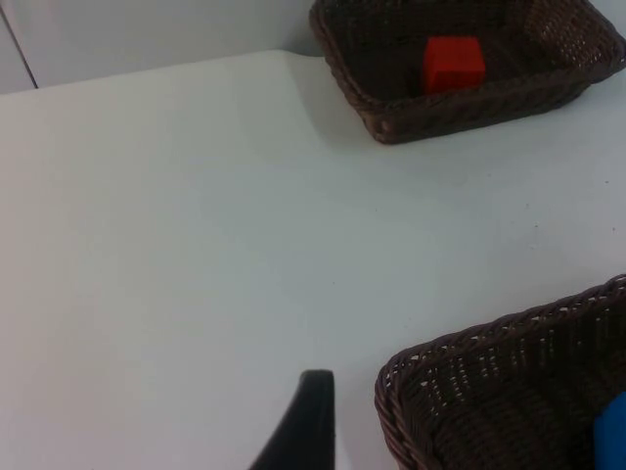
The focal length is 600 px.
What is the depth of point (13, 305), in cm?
49.5
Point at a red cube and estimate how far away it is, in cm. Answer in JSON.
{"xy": [452, 64], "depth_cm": 57.9}
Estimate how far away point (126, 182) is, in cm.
57.8
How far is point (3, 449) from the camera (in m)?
0.42
